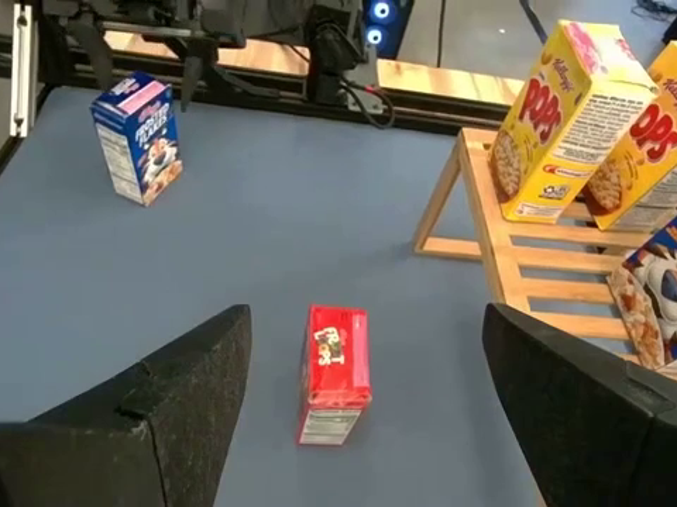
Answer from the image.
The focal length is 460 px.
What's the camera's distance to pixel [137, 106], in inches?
It's about 16.8 inches away.

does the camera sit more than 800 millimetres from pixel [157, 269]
no

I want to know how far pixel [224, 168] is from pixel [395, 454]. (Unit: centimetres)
That's roughly 38.2 centimetres.

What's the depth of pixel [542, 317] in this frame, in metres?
That's 0.305 metres.

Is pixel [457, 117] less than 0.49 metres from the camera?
no

